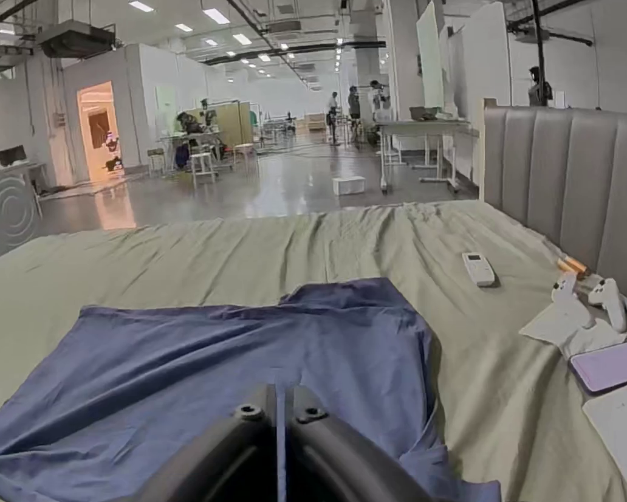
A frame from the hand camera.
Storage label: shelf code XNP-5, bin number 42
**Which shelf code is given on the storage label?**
XNP-5

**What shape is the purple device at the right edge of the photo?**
A flat rectangle with rounded corners

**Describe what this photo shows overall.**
A gripper is held over a bed with a pale green sheet, where a piece of blue fabric is spread out and several small items lie off to the right. Behind the bed is a large, bright indoor space with tables, stools, ceiling lights and a few people in the distance.

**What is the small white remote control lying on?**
The remote control is lying on the pale green sheet covering the bed.

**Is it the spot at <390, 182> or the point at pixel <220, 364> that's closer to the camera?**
point at pixel <220, 364>

